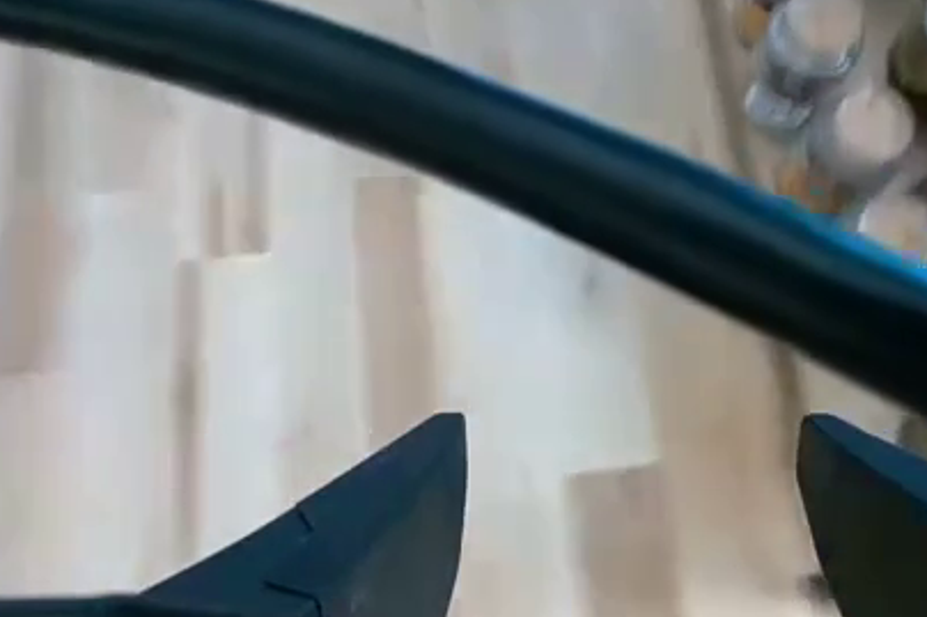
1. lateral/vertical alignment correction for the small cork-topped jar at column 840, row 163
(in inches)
right by 3.6 / up by 0.5
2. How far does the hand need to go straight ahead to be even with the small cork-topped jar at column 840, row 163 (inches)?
7.4
